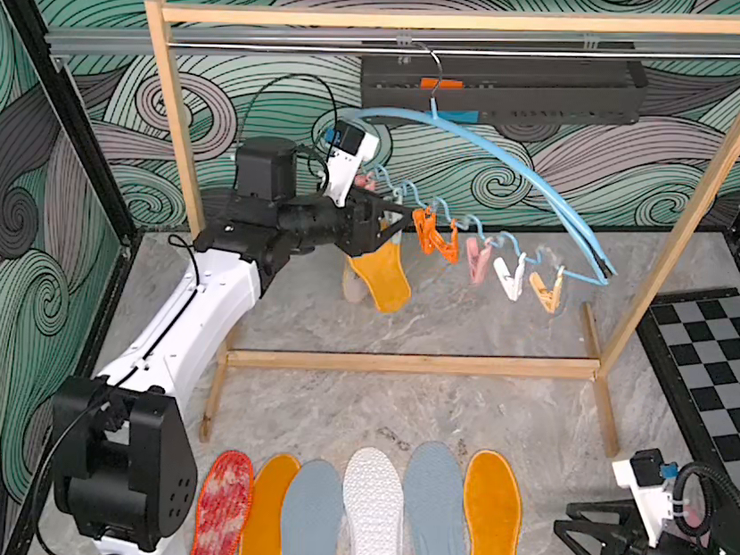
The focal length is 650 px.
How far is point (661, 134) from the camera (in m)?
1.112
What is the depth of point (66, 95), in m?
1.033
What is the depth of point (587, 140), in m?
1.135
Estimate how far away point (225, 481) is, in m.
0.912
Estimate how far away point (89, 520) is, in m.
0.516
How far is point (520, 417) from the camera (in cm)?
98.8
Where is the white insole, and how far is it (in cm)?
(374, 497), 89.7 cm
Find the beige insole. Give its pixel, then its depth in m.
(355, 287), 0.995 m
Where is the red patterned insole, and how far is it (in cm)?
(225, 489), 90.6 cm
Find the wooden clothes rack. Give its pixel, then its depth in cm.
(602, 372), 100.4 cm
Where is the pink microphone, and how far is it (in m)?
(690, 509), 0.668 m
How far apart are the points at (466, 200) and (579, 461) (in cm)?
52.7
